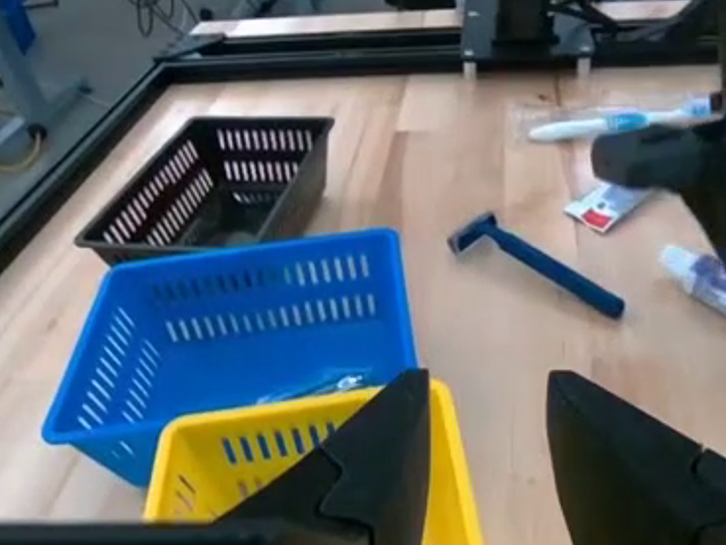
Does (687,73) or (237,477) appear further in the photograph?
(687,73)

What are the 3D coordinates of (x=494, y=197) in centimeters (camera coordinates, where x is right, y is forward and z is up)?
(9.4, 44.6, 5.3)

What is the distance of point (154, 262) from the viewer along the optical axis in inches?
13.57

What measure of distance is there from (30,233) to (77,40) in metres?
3.39

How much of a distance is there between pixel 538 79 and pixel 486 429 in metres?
0.39

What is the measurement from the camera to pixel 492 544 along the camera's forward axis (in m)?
0.26

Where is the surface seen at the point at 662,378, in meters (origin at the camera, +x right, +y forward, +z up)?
(0.151, 0.305, -0.054)

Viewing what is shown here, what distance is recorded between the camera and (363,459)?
0.07 m

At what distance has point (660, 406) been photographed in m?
0.29

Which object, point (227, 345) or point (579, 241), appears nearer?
point (227, 345)

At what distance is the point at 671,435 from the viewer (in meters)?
0.07

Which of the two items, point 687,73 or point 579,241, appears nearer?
point 579,241

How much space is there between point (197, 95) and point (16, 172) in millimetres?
2074

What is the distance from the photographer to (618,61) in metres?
0.58

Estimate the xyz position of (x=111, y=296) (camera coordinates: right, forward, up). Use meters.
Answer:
(-0.124, 0.333, -0.012)

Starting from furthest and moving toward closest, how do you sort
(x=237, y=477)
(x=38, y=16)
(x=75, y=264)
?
(x=38, y=16)
(x=75, y=264)
(x=237, y=477)

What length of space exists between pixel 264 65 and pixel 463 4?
239mm

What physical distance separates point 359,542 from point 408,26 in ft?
2.32

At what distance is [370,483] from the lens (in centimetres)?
6.7

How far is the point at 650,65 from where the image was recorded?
57.4cm

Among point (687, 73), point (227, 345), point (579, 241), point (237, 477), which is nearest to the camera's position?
point (237, 477)

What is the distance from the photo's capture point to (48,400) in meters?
0.36

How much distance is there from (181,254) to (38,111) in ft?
8.70
